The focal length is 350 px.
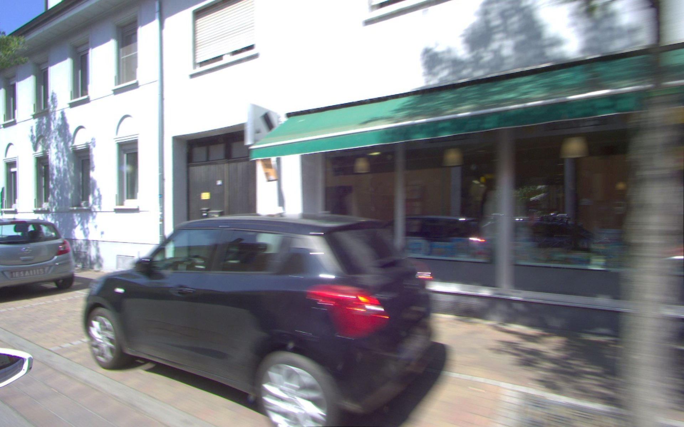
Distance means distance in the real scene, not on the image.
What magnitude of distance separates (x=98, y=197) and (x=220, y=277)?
31.9ft

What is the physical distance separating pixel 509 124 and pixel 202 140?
7.19 metres

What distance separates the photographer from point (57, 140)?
37.3ft

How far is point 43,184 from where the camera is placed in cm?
1195

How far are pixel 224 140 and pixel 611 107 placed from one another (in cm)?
733

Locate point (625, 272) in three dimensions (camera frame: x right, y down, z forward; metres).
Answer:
(3.36, 0.60, 4.16)

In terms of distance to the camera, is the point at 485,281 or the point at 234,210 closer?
the point at 485,281

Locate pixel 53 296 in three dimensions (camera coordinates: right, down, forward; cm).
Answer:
(-565, 144, 684)

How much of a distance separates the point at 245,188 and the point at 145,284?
4.71 metres

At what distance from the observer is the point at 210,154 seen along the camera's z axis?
8.55 metres

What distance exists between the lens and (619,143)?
7.41 metres

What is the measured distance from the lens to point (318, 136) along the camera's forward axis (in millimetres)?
5091

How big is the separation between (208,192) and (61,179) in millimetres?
6426

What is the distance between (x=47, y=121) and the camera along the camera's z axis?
1146 centimetres

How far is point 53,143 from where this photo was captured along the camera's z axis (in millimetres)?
11497

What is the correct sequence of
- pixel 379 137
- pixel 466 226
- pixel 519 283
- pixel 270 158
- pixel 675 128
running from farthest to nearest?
pixel 466 226 → pixel 270 158 → pixel 519 283 → pixel 379 137 → pixel 675 128

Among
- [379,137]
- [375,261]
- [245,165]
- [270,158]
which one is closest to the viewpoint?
[375,261]

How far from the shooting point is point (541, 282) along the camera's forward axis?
4.58 metres

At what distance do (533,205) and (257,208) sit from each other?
537 centimetres

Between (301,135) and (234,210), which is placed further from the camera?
(234,210)

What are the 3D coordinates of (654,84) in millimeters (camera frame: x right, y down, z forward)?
(1553, -648, 1741)

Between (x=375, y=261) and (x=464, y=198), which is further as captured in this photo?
(x=464, y=198)

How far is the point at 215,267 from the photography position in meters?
2.84
